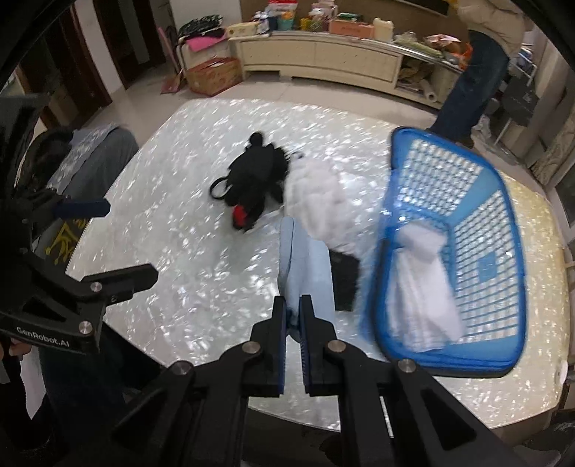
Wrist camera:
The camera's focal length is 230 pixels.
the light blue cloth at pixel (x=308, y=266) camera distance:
0.126 m
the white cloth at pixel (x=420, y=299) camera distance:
0.217 m
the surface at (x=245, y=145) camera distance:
0.413 m
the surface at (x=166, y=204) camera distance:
0.355 m
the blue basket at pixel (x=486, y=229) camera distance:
0.234 m
